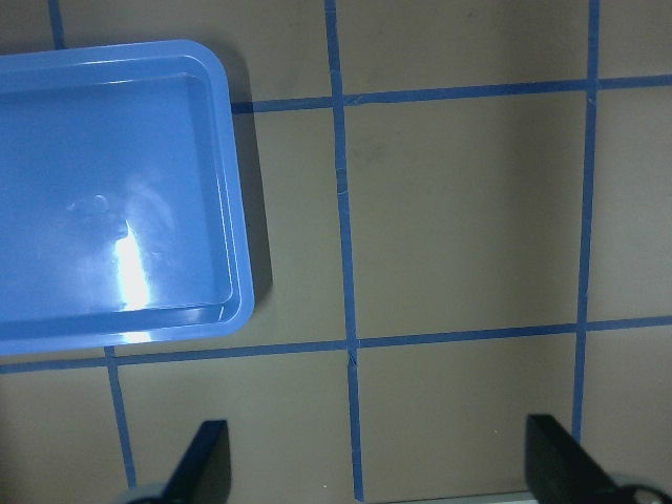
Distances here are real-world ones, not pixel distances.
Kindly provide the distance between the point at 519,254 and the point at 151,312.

372mm

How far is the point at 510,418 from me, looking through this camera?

528mm

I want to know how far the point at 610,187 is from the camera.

477mm

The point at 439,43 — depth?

445mm

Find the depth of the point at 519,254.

490mm

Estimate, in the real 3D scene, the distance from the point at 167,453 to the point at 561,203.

485mm

